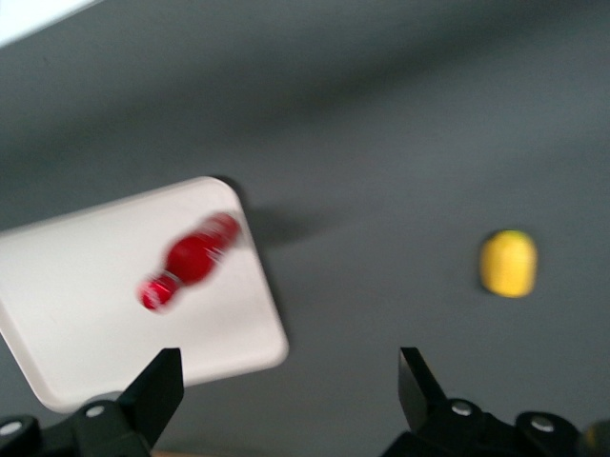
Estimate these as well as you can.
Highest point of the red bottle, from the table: 0.177 m
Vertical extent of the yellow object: 0.044 m
